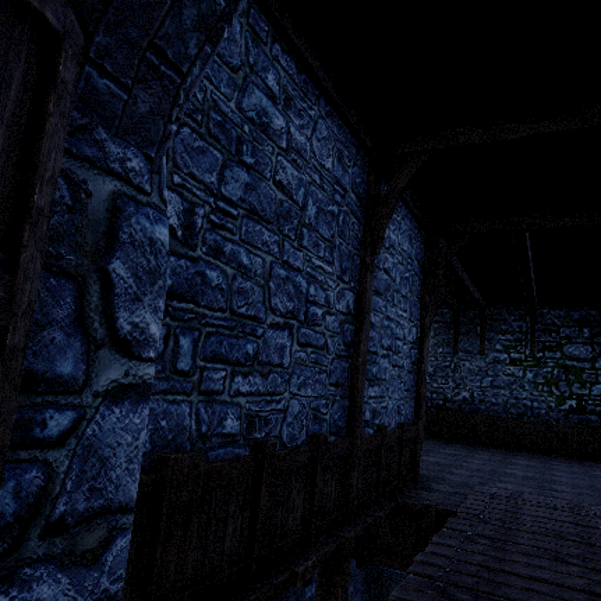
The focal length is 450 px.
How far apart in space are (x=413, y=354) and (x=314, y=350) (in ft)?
12.7

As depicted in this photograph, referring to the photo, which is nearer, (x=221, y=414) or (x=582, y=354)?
(x=221, y=414)

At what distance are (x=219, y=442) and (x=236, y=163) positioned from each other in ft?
7.22

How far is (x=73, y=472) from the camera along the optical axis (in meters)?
1.49

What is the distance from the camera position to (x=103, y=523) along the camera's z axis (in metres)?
1.57

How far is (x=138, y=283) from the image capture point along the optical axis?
67.5 inches

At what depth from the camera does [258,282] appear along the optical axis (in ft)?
12.9

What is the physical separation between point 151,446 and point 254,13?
11.6 feet

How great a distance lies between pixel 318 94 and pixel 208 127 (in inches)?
77.0

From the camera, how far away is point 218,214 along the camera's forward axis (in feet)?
11.4

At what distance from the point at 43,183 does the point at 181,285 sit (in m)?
1.91

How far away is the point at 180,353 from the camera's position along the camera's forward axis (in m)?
3.14

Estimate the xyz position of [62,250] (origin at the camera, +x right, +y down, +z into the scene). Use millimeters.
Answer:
(-733, -152, 1471)

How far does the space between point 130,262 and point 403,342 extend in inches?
253

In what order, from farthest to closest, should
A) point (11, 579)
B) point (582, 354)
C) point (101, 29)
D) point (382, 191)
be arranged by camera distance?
point (582, 354)
point (382, 191)
point (101, 29)
point (11, 579)

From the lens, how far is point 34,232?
48.8 inches

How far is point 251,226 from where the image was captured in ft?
12.6

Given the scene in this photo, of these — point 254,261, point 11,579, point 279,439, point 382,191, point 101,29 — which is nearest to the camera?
point 11,579

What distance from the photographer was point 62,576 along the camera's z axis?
145 cm

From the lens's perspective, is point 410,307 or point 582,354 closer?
point 410,307

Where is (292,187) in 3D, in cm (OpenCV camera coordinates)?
(-6, -109, 441)

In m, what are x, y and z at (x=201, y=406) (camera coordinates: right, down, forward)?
(-0.71, 0.78, 3.31)
